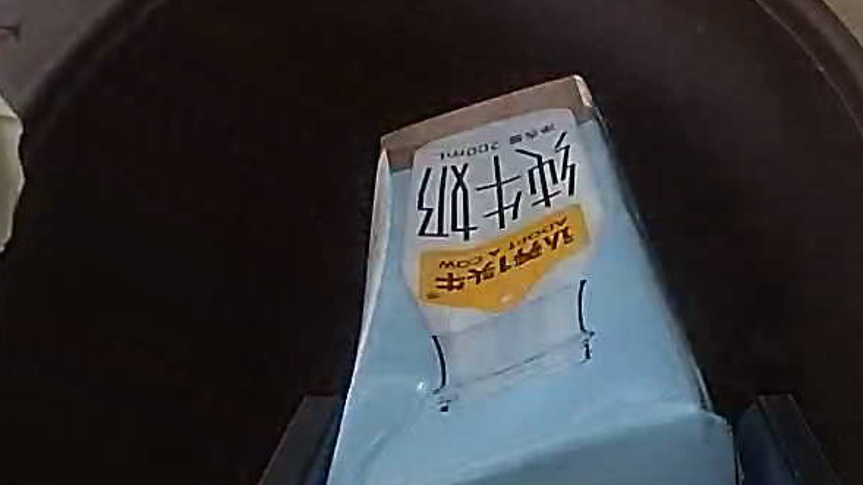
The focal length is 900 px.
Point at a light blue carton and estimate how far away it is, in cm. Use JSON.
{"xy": [532, 476], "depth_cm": 9.5}
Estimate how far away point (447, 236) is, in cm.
14.3
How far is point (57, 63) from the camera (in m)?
0.226
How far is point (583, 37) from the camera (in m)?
0.274
